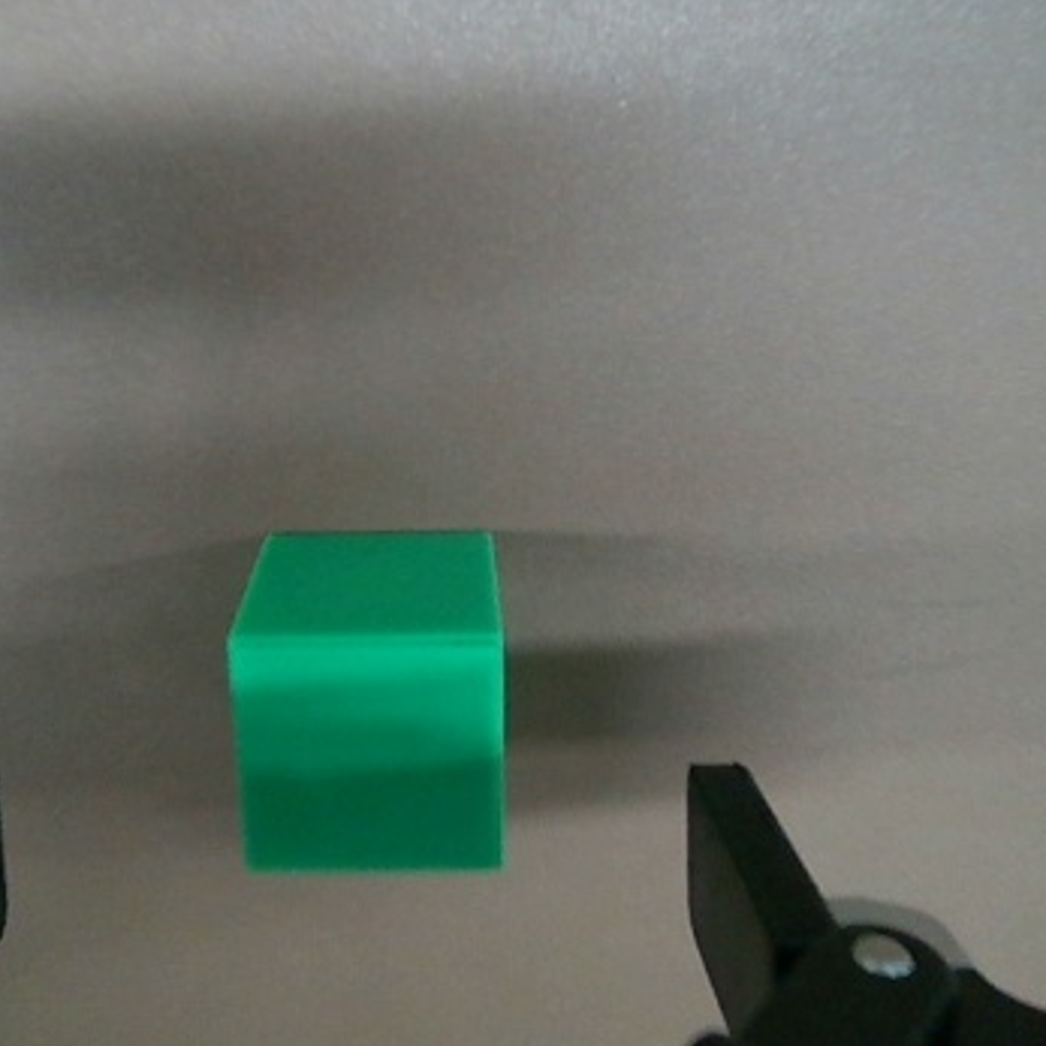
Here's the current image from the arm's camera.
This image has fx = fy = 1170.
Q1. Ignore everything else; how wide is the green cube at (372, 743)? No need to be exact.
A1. 3 cm

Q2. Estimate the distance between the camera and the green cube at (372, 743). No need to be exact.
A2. 15 cm

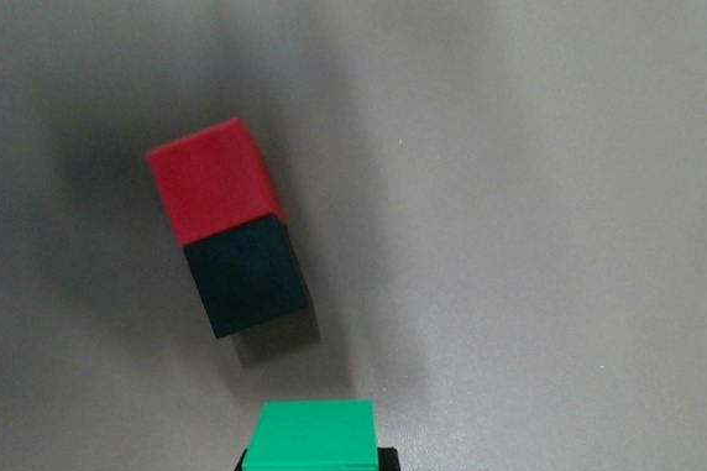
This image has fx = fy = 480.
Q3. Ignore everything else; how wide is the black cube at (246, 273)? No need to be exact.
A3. 4 cm

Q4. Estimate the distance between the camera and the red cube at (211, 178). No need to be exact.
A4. 16 cm

